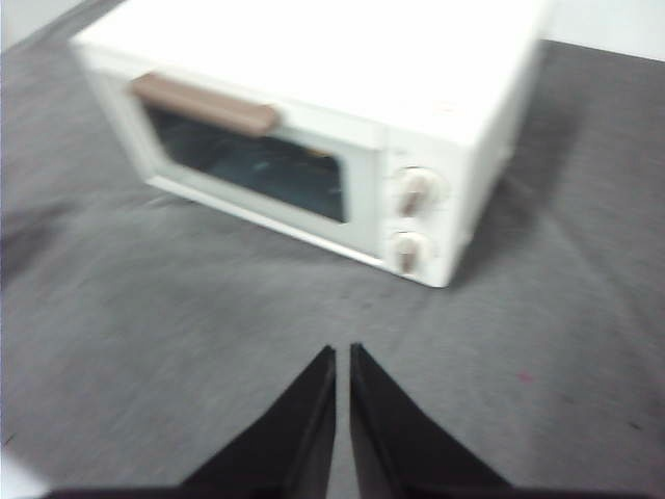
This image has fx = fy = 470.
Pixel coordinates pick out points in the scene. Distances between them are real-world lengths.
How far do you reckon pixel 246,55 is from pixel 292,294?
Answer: 9.0 in
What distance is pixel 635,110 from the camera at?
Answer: 23.5 in
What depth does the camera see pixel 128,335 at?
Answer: 18.3 in
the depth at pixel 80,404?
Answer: 16.8 in
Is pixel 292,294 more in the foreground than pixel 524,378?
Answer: no
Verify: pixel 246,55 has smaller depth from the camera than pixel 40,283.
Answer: yes
